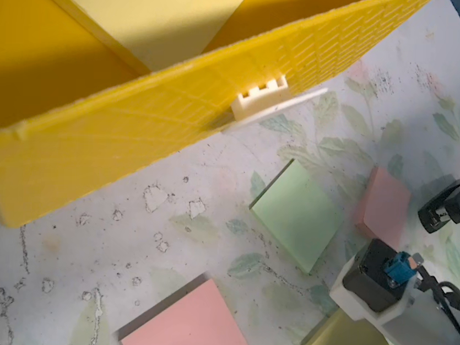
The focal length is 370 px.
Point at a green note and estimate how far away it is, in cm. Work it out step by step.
Position in the image: (293, 207)
Endpoints: (271, 182), (326, 246)
Apparent size = sqrt((326 - 271)^2 + (246 - 182)^2) = 84 px
Actual size: about 8.0 cm
Distance from the camera = focal length * actual size / apparent size = 370 * 8.0 / 84 = 35.2 cm
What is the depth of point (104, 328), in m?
0.256
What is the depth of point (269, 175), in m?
0.358
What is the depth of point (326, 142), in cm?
40.6
